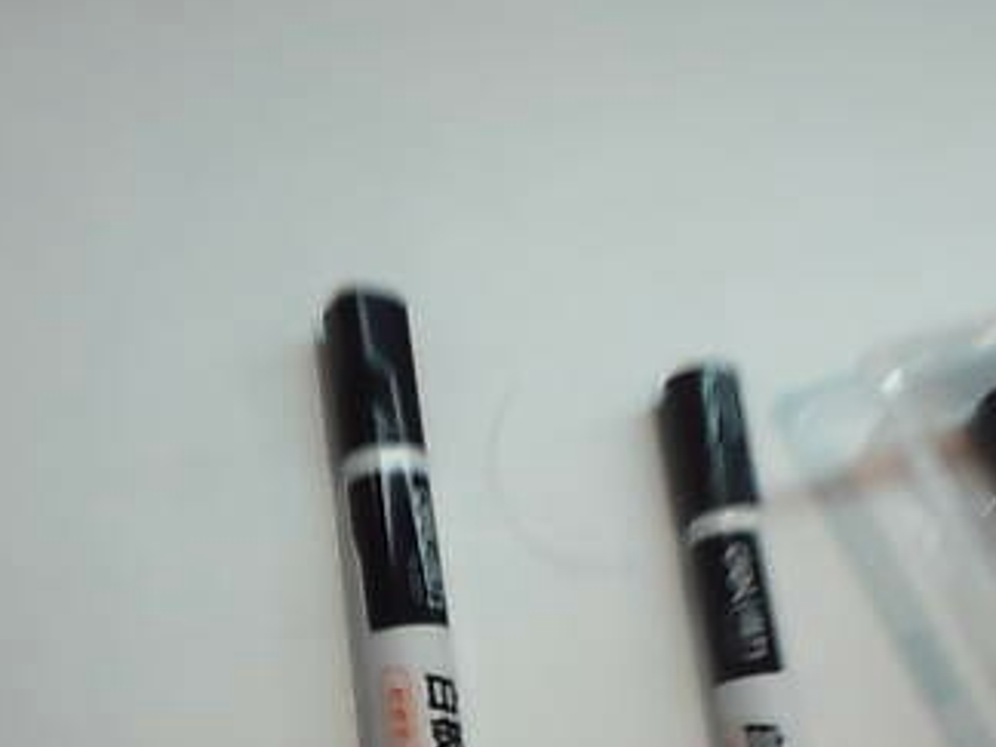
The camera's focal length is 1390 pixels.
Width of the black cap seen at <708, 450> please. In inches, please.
roughly 0.6 in
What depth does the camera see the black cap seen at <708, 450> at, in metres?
The black cap seen at <708, 450> sits about 0.265 m away.
